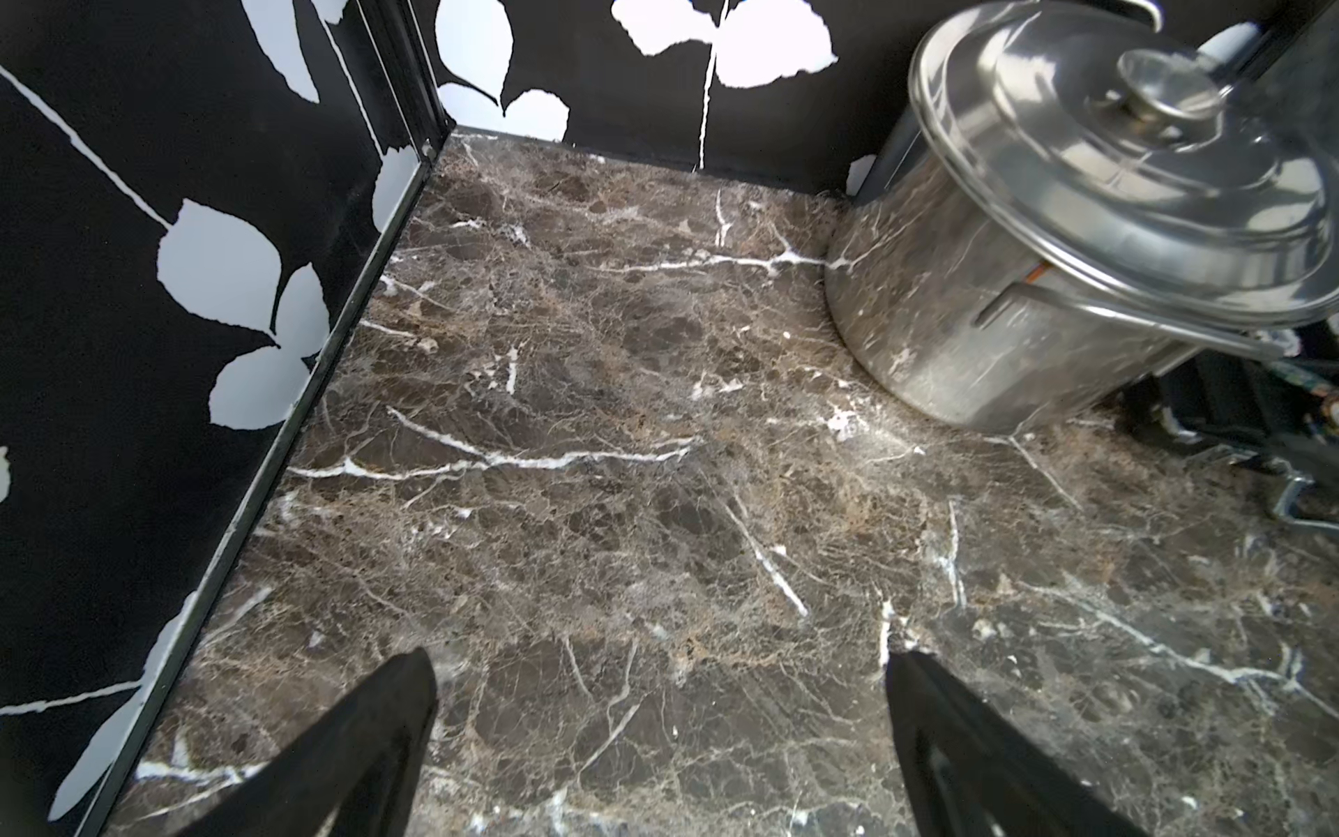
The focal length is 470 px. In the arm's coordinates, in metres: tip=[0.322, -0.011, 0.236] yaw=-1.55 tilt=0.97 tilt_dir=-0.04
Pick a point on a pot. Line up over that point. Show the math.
Pot: at (941, 325)
Where the gripper would land: (628, 676)
Error right in the image ≈ 0.205 m
Error up in the image ≈ 0.197 m
Image right, in the arm's axes = (cos(yaw), sin(yaw)) = (cos(-1.55), sin(-1.55)) = (0.021, -1.000)
Image up, in the arm's axes = (-sin(yaw), cos(yaw)) = (1.000, 0.021)
Move = error right × image right + error up × image up = 0.205 × (0.021, -1.000) + 0.197 × (1.000, 0.021) = (0.201, -0.201) m
New position = tip + move = (0.322, -0.011) + (0.201, -0.201) = (0.523, -0.212) m
Length of the move = √(0.201² + (-0.201)²) = 0.284 m
Lined up before the move (within 0.02 m)? 0.284 ≥ 0.02, so no
